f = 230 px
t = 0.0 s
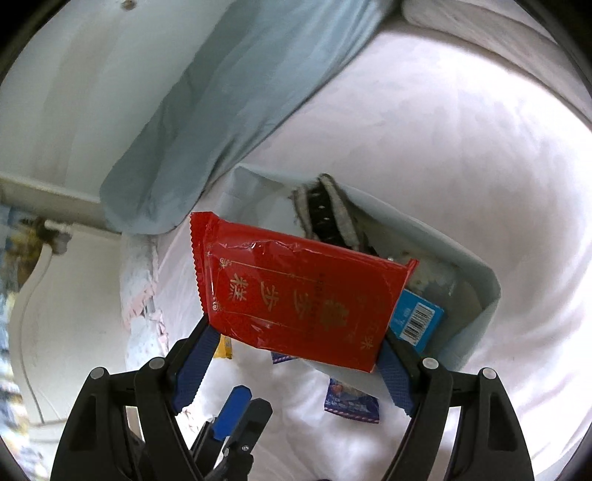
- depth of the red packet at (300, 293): 3.6in
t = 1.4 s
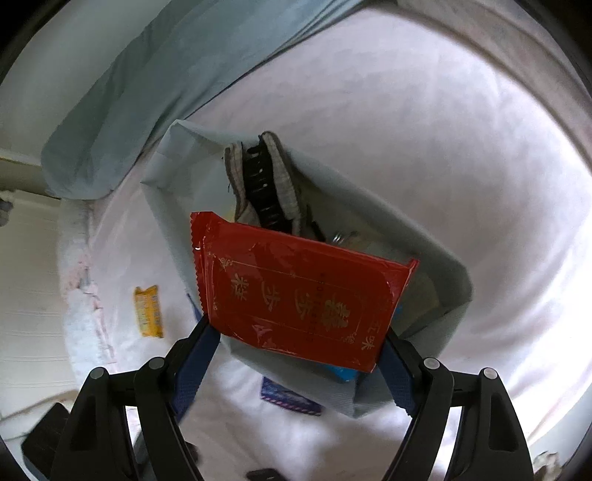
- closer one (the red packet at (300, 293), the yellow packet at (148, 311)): the red packet
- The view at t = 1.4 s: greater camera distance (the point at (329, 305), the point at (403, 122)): the point at (403, 122)
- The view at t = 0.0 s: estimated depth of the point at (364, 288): 3.4in
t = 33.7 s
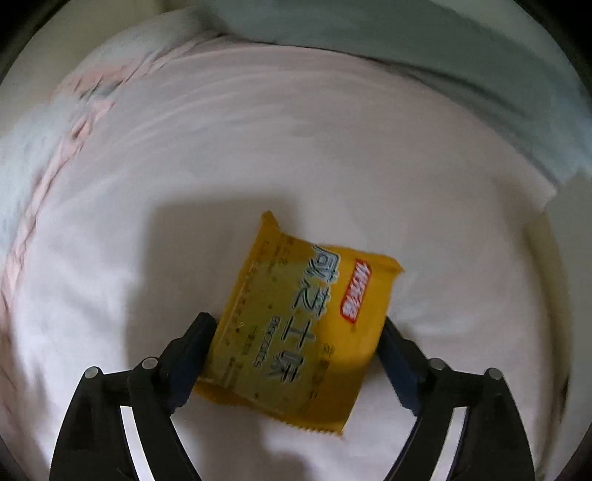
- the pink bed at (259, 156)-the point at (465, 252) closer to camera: the point at (465, 252)
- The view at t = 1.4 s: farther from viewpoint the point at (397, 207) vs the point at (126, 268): the point at (126, 268)
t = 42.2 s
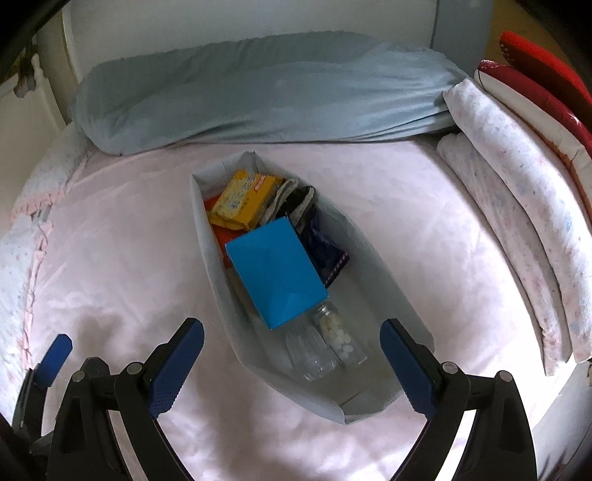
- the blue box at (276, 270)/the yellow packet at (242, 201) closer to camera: the blue box
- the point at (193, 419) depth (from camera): 7.8in
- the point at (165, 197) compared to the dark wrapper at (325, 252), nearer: the dark wrapper at (325, 252)
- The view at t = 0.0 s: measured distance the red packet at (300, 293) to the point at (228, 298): 1.2in
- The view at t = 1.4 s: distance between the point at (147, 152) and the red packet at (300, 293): 23.7in
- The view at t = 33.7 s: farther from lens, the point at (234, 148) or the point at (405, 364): the point at (234, 148)
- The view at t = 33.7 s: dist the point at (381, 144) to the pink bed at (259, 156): 4.6in
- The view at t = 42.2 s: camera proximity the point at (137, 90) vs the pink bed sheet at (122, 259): the pink bed sheet at (122, 259)
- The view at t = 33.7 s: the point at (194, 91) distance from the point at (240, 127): 6.0in
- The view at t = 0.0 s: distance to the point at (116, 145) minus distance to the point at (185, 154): 3.3in
